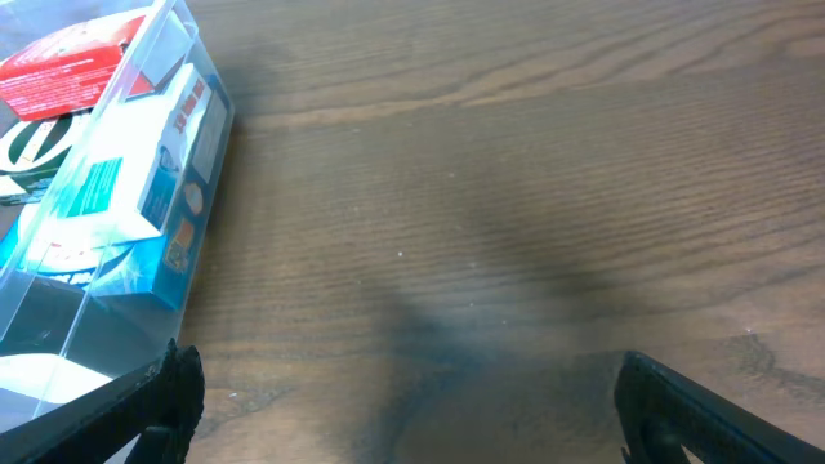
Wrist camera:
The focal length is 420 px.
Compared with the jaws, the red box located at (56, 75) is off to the left.
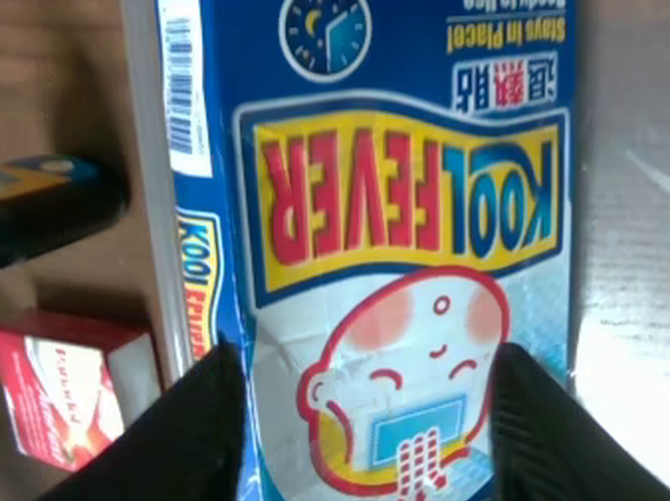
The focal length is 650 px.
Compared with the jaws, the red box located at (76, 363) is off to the left.
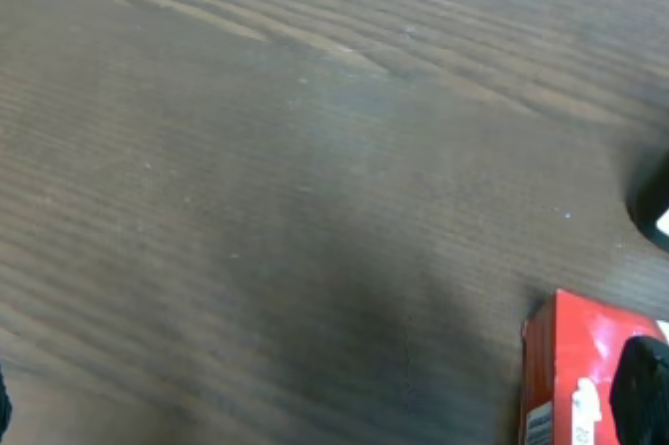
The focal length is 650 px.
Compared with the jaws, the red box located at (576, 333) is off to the right.
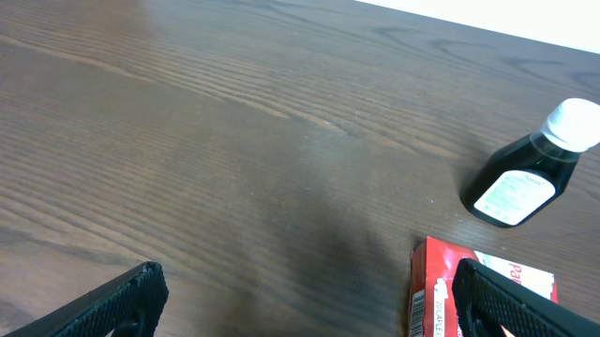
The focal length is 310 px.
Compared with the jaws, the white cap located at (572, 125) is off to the right.
